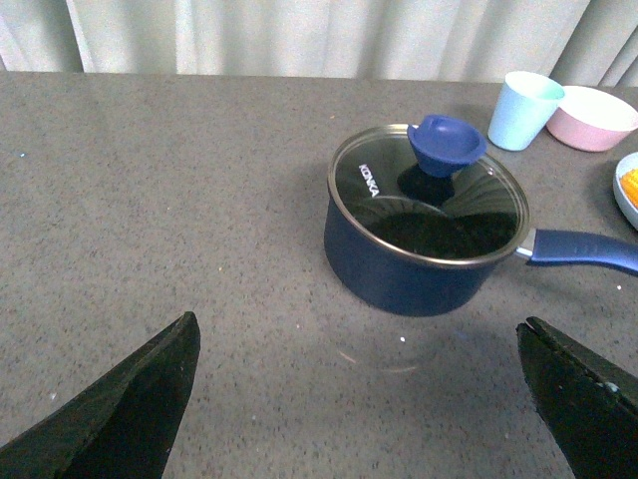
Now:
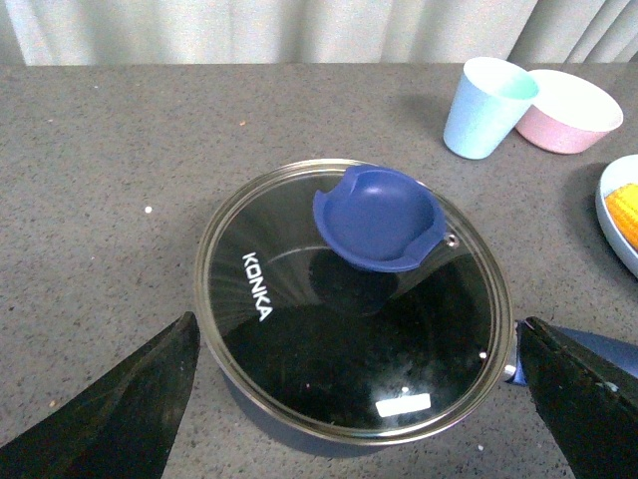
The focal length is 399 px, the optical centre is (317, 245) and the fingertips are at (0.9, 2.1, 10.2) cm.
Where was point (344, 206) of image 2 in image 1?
[425, 134]
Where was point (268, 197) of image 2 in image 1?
[369, 144]
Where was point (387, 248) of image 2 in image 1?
[451, 155]
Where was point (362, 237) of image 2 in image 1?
[436, 148]
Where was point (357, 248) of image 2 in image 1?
[434, 153]
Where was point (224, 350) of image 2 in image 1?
[349, 213]
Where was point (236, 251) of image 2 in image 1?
[354, 164]
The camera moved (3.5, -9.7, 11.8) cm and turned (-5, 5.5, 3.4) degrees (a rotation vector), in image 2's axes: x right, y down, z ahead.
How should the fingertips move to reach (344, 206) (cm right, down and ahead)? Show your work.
Same point in image 1: (425, 134)
Lens distortion: small
Corrected for the turn = (425, 134) rotated by (5, -5.5, -3.4) degrees = (380, 93)
Disparity in y = 93 − 206 = -113 px
Pixels from centre = 93 − 245 = -152 px
Depth = (focal length × move down − pixels from centre × move ahead) / disparity = (399 × (-9.7) − (-152) × 11.8) / (-113) = (-3870.3 − (-1793.6)) / (-113) = -2076.7 / (-113) = 18.4 cm
Right of the camera = (x − centre x) × depth / focal length = (344 − 317) × 18.4 / 399 = 1.2 cm
Down from the camera = (y − centre y) × depth / focal length = (206 − 245) × 18.4 / 399 = -1.8 cm
From the fingertips = (right, down, depth) − fingertips = (1.2, -1.8, 18.4) − (0.9, 2.1, 10.2) = (0.3, -3.9, 8.2) cm
Would closing now pinch that exact spot? no
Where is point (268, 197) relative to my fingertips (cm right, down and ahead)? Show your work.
Same point in image 1: (369, 144)
Lens distortion: small
Corrected for the turn = (369, 144) rotated by (5, -5.5, -3.4) degrees = (324, 105)
Disparity in y = 105 − 197 = -92 px
Pixels from centre = 105 − 245 = -140 px
Depth = (focal length × move down − pixels from centre × move ahead) / disparity = (399 × (-9.7) − (-140) × 11.8) / (-92) = (-3870.3 − (-1652)) / (-92) = -2218.3 / (-92) = 24.1 cm
Right of the camera = (x − centre x) × depth / focal length = (268 − 317) × 24.1 / 399 = -3.0 cm
Down from the camera = (y − centre y) × depth / focal length = (197 − 245) × 24.1 / 399 = -2.9 cm
From the fingertips = (right, down, depth) − fingertips = (-3.0, -2.9, 24.1) − (0.9, 2.1, 10.2) = (-3.9, -5.0, 13.9) cm
Would closing now pinch that exact spot? no
